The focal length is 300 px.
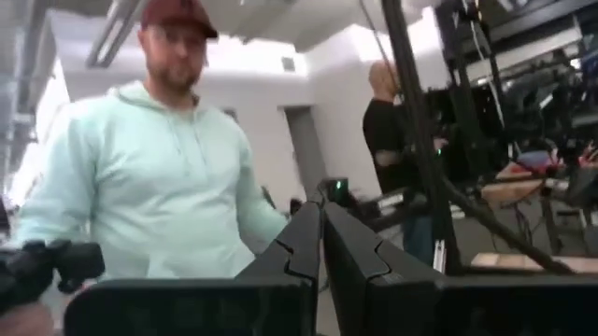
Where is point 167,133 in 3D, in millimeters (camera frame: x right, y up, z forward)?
(-299, 77, 700)

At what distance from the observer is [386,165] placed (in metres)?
1.78

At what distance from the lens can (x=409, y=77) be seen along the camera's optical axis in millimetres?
698

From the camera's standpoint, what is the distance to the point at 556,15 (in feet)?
11.00

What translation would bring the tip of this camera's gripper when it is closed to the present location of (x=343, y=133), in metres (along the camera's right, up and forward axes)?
(0.652, 0.502, 4.285)

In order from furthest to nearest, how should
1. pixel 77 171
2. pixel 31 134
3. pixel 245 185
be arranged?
pixel 31 134 > pixel 245 185 > pixel 77 171

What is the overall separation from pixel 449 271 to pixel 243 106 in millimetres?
3731

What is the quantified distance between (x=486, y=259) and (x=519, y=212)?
1.03 meters

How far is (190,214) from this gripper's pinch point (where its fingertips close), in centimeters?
64.2

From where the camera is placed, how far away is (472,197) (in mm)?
1660

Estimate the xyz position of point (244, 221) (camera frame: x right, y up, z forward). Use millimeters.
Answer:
(-143, -148, 819)

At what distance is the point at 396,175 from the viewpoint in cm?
175.8

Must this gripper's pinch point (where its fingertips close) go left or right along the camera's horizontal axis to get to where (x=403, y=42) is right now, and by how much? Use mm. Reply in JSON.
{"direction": "right", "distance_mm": 234}

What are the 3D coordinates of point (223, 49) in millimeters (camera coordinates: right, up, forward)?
(-982, 1569, 4047)

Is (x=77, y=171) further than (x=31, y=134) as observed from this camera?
No

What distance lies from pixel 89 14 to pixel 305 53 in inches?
109.63

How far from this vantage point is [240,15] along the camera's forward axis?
352.9cm

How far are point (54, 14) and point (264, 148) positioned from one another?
2610mm

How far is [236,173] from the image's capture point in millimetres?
790

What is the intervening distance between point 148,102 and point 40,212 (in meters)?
0.30

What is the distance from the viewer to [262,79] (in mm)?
4331

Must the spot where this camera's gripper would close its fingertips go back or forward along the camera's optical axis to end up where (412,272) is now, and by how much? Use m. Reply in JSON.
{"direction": "back", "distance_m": 0.050}

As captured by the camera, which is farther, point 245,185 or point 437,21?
point 437,21

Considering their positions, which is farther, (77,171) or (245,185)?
(245,185)

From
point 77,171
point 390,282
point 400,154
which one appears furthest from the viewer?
point 400,154

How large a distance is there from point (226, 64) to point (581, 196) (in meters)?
4.11

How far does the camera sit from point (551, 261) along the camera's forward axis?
58.2 centimetres
